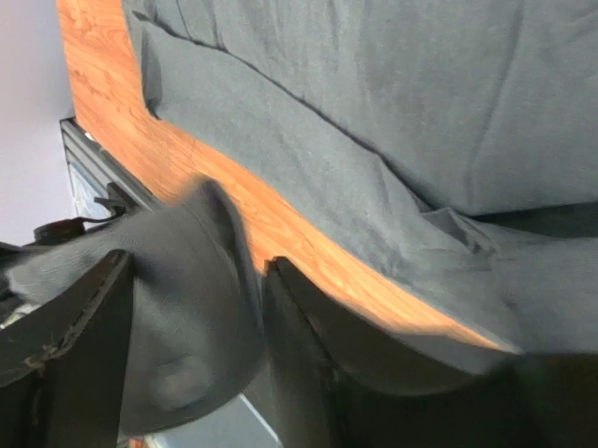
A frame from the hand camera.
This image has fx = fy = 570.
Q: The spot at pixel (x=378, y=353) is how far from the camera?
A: 8.2 cm.
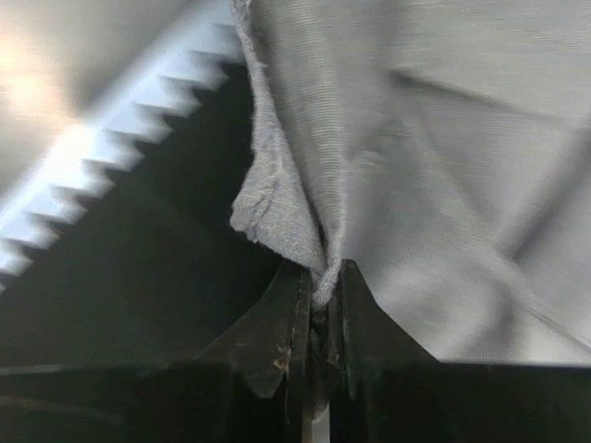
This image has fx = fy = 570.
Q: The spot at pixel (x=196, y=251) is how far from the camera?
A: 17.6 cm.
